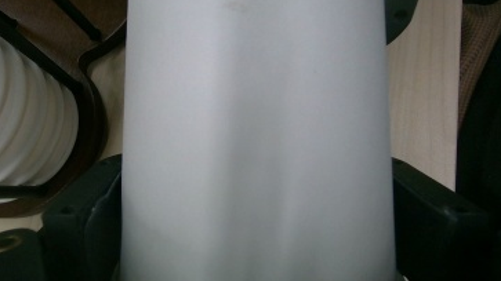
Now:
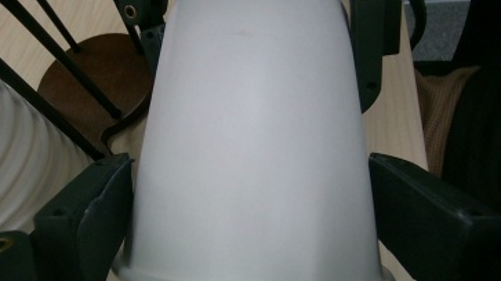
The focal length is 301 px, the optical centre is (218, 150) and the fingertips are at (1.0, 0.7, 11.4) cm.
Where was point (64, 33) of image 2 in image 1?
out of view
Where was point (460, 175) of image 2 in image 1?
[483, 124]
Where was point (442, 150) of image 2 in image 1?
[470, 95]
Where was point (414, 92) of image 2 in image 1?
[457, 24]
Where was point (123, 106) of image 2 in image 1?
[103, 26]
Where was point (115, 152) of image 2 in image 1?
[96, 82]
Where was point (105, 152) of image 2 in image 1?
[84, 81]
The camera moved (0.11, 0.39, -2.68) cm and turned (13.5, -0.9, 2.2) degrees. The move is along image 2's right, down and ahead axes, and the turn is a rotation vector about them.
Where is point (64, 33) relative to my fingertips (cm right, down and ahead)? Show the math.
Match in image 1: out of view, so can't triangulate
Estimated depth ≈ 25.5 cm
Right of the camera ≈ -13.2 cm
Down from the camera ≈ -10.0 cm
From the fingertips = (right, down, depth) − fingertips = (-13.2, -10.0, 25.5) − (1.0, 0.7, 11.4) = (-14.2, -10.7, 14.1) cm
Would the fingertips close on that exact spot? no
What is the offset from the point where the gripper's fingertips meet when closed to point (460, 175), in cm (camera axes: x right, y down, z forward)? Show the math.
Match in image 1: (483, 124)
Lens distortion: small
With the camera's turn undone = (483, 124) rotated by (-13.5, 0.9, -2.2) degrees = (493, 185)
Parallax in x = 493 − 460 = 33 px
Pixels from centre = 493 − 218 = 275 px
Depth = (focal length × move right − pixels from centre × move ahead) / parallax = (301 × 0.11 − 275 × (-2.68)) / 33 = (33.11 − (-737)) / 33 = 770.11 / 33 = 23.3 cm
Right of the camera ≈ 19.0 cm
Down from the camera ≈ 2.0 cm
From the fingertips = (right, down, depth) − fingertips = (19.0, 2.0, 23.3) − (1.0, 0.7, 11.4) = (18.0, 1.3, 11.9) cm
Would the fingertips close on that exact spot? no
